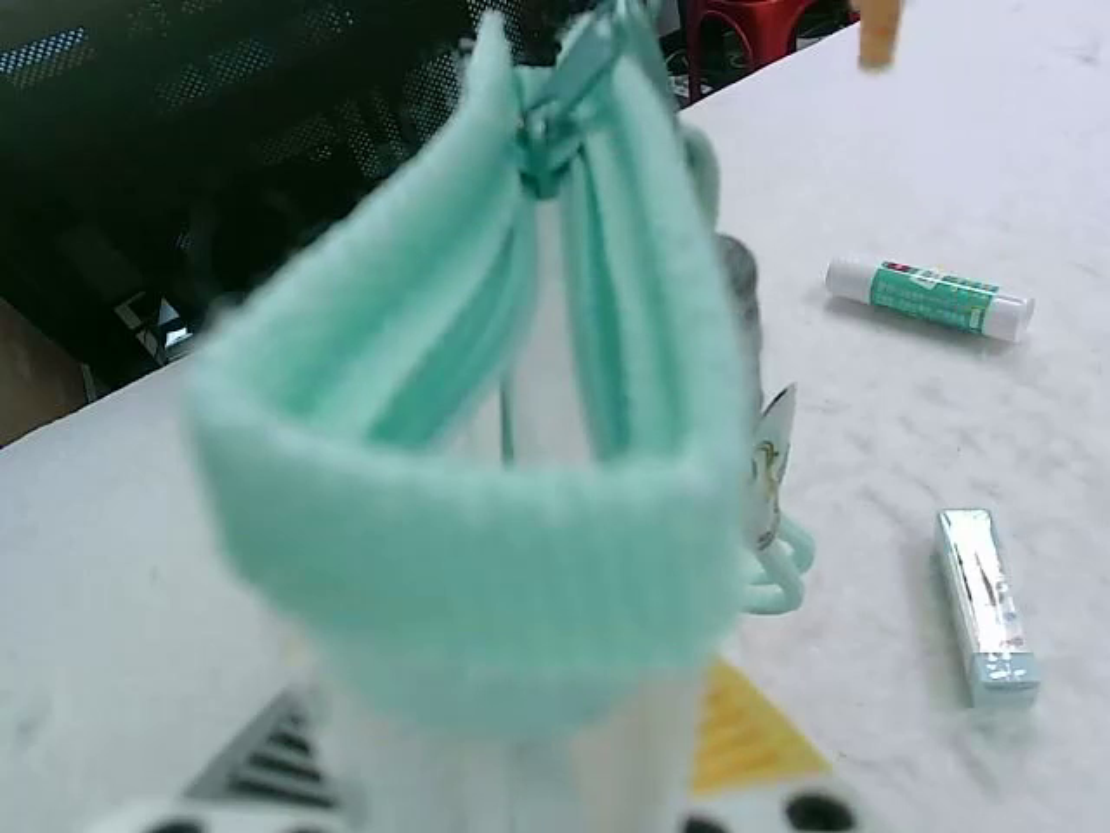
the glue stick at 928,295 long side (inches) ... 3.2
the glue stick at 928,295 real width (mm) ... 19
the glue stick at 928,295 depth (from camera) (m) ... 0.313
